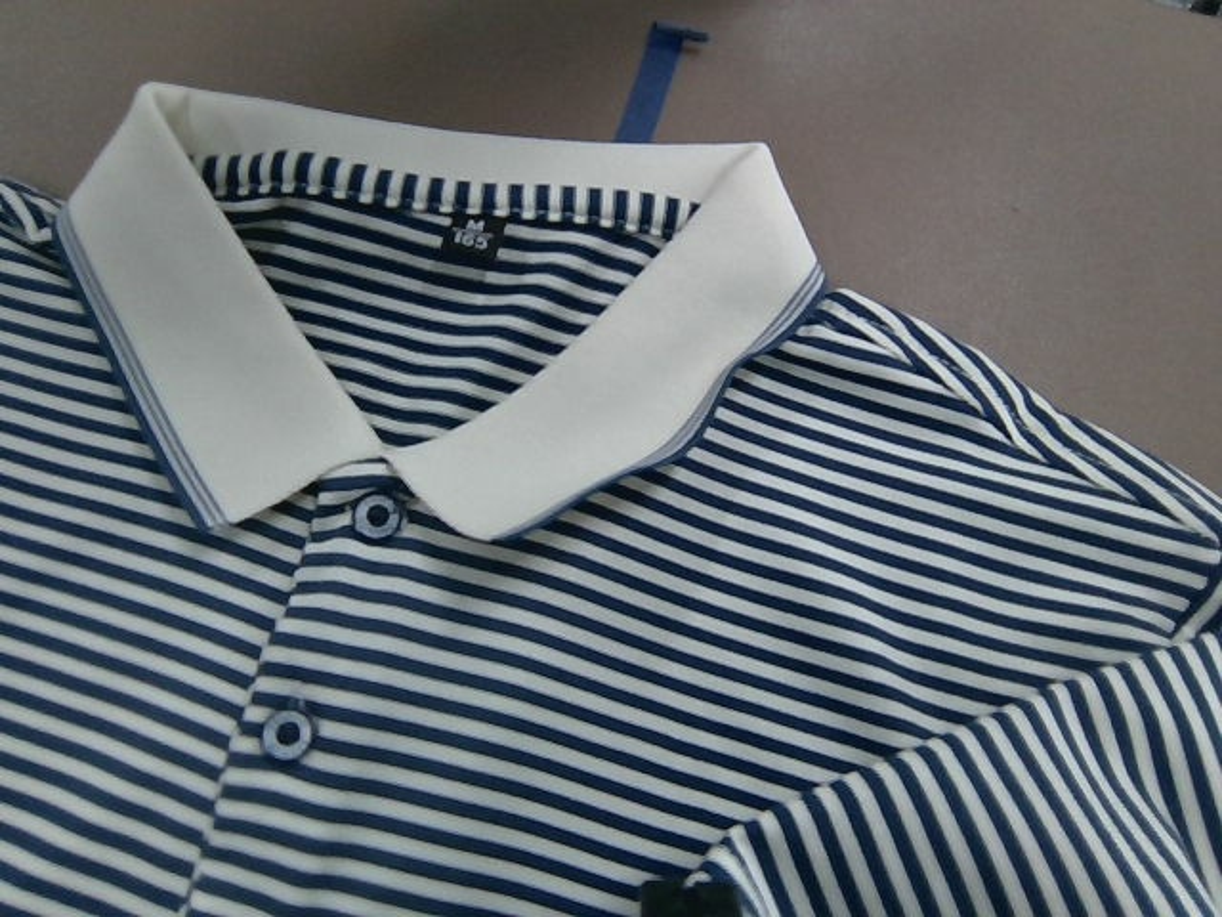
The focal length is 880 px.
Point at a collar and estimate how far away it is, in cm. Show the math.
Position in the image: (243, 411)
Edges: (83, 295), (740, 361)
Size in pixels = √((740 - 83)² + (361 - 295)²) = 660 px
Actual size ≈ 16.2 cm
Depth = focal length · actual size / size in pixels = 880 · 16.2 / 660 = 21.6 cm
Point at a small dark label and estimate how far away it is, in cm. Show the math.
Position in the image: (472, 237)
Edges: (444, 233), (498, 243)
Size in pixels = √((498 - 444)² + (243 - 233)²) = 55 px
Actual size ≈ 1.4 cm
Depth = focal length · actual size / size in pixels = 880 · 1.4 / 55 = 22.4 cm
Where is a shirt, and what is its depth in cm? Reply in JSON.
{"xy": [489, 545], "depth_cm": 20.4}
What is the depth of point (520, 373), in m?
0.220
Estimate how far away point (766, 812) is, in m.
0.186
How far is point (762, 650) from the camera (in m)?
0.200
